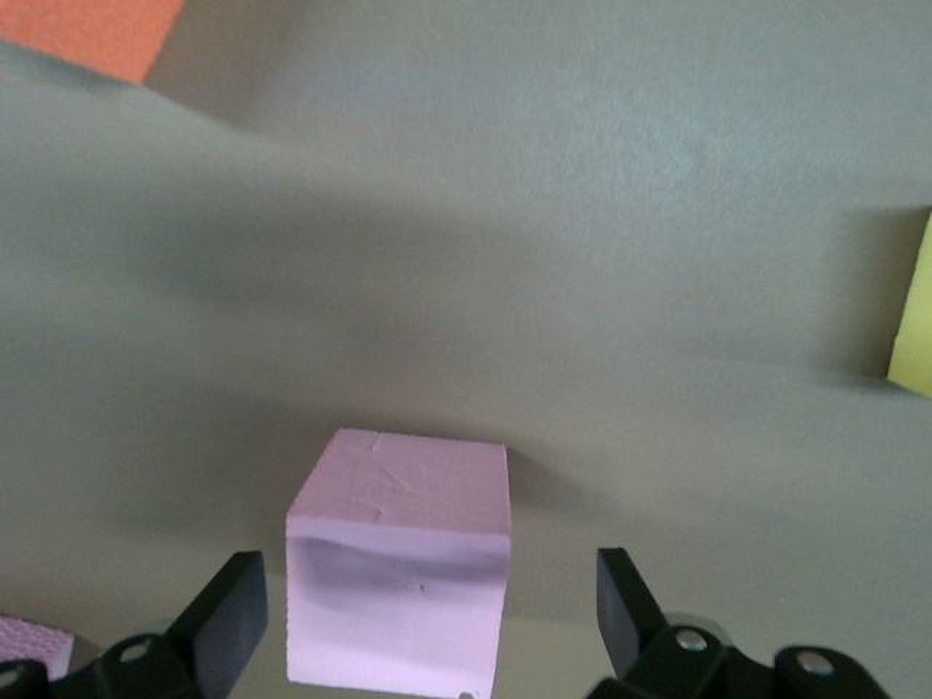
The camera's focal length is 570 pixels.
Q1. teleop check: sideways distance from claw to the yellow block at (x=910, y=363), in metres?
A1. 0.163 metres to the right.

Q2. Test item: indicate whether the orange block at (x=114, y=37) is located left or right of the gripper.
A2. Left.

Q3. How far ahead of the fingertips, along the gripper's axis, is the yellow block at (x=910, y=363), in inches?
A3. 1.3 inches.

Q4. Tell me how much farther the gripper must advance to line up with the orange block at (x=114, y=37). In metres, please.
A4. 0.013 metres.

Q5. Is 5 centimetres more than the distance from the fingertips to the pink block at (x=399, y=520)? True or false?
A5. True.

